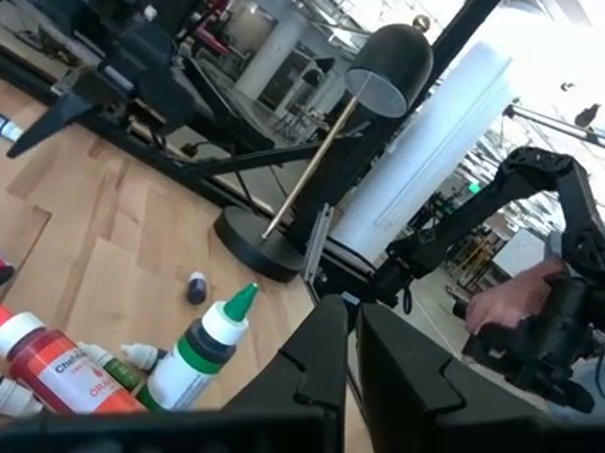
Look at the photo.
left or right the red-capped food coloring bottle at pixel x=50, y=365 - left
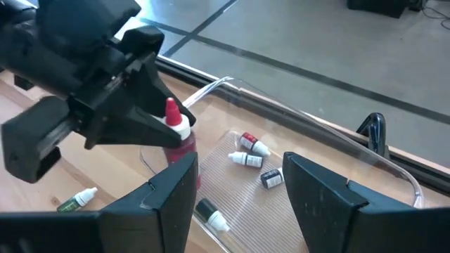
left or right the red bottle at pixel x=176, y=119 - left
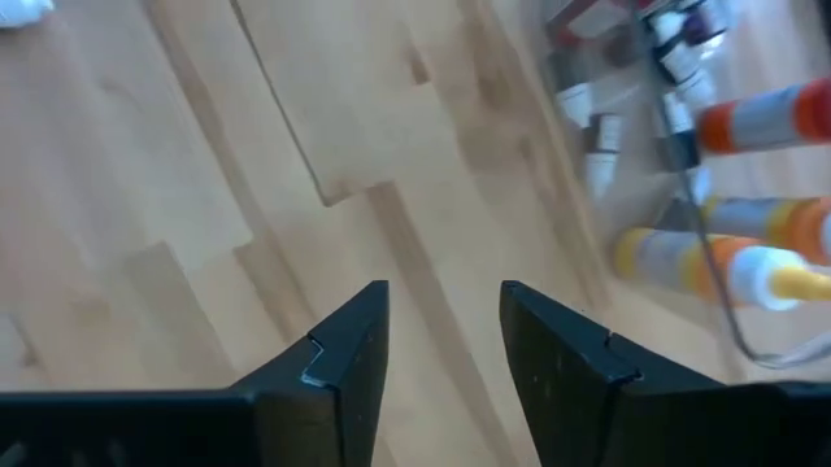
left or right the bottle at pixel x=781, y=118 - right
